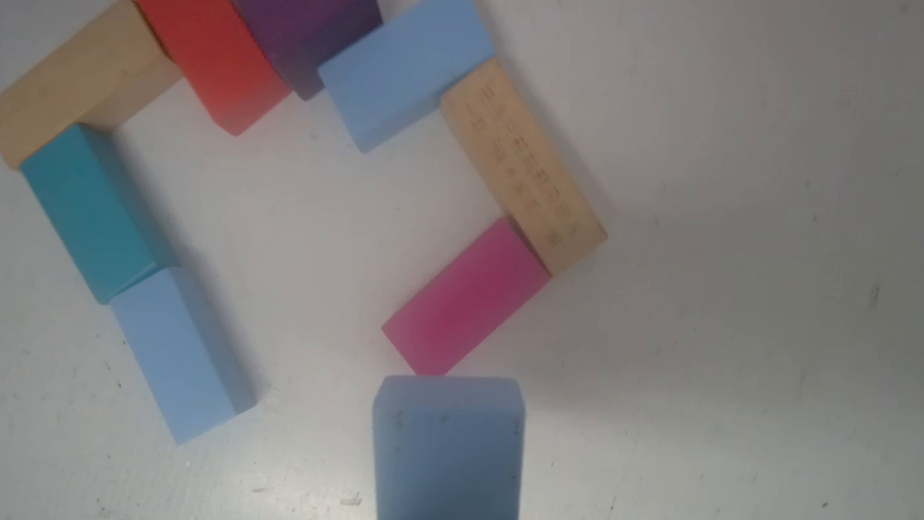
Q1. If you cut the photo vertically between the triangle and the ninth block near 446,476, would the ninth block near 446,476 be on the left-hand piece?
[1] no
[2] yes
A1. [1]

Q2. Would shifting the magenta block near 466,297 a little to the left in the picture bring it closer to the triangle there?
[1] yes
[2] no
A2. [1]

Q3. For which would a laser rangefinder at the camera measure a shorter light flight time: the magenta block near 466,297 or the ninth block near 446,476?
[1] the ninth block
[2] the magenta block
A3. [1]

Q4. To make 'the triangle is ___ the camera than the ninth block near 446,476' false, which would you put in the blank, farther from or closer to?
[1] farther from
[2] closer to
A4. [2]

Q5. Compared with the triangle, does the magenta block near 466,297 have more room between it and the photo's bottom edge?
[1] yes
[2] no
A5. [2]

